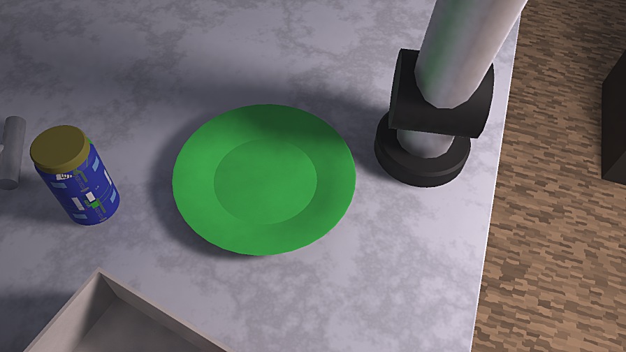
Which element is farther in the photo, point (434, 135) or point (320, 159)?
point (320, 159)

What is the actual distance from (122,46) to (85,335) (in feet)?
1.592

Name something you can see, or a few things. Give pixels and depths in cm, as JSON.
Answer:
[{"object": "plate", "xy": [264, 179], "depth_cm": 71.4}, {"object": "jar", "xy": [75, 174], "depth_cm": 58.0}]

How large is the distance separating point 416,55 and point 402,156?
0.473 feet

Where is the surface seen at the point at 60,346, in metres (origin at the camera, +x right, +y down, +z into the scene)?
(-0.270, 0.182, 0.552)

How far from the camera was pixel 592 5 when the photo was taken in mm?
2017

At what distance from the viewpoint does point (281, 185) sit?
27.94 inches

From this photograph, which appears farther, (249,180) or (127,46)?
(127,46)

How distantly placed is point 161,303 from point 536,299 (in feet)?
3.442

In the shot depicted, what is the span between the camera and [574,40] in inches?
74.62

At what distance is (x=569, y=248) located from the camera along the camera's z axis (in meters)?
1.412

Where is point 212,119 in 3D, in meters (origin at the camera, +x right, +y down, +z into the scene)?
(-0.145, -0.082, 0.750)

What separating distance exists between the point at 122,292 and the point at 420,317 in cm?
34.4

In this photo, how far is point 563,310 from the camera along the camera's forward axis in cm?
131.2

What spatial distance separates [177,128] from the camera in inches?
30.16

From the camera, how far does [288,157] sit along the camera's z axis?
73.7 cm

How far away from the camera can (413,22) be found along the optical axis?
918 millimetres

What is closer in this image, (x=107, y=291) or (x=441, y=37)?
(x=441, y=37)
